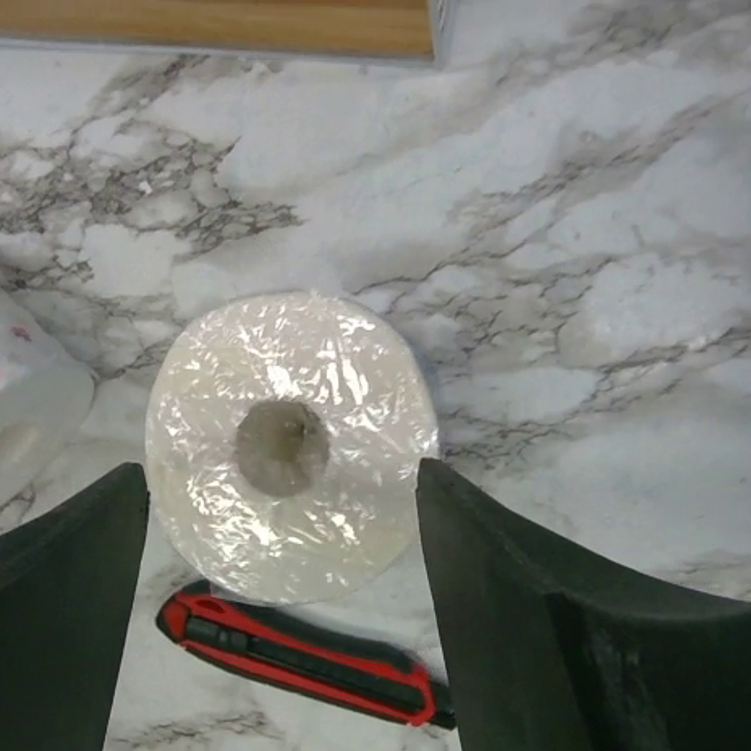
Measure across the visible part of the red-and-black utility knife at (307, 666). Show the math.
True size: about 3.2 cm
Edge pixels: (298, 692), (321, 628)
Apparent size = sqrt((321 - 298)^2 + (692 - 628)^2) = 68 px
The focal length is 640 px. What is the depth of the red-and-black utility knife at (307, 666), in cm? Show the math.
Distance from the camera = focal length * true size / apparent size = 640 * 3.2 / 68 = 30.1 cm
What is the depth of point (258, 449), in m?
0.224
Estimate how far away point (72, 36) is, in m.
0.346
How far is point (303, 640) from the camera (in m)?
0.313
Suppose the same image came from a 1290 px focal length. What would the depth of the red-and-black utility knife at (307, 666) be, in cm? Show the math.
Distance from the camera = focal length * true size / apparent size = 1290 * 3.2 / 68 = 60.7 cm
